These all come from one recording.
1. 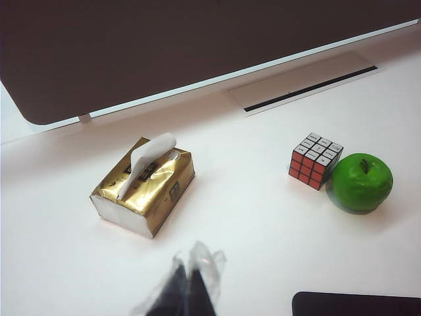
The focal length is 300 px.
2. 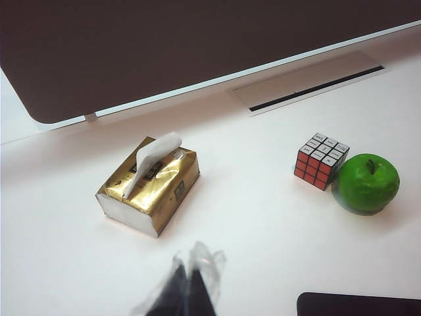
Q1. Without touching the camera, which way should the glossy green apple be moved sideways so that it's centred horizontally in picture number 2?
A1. Left.

